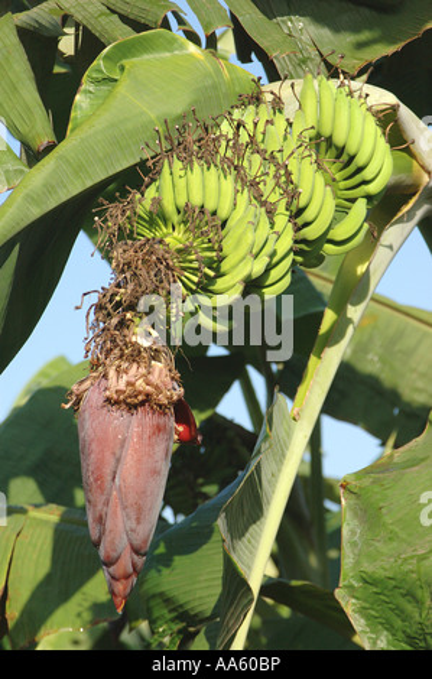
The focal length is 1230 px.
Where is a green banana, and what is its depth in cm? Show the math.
Location: (363, 149)
Edge pixels: (341, 181), (374, 119)
Size in pixels = sqrt((374 - 341)^2 + (181 - 119)^2) = 70 px
True size ≈ 9.5 cm
Distance = focal length * true size / size in pixels = 1230 * 9.5 / 70 = 166.9 cm
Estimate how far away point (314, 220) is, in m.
1.61
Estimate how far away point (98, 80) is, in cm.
164.2
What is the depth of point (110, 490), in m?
1.30
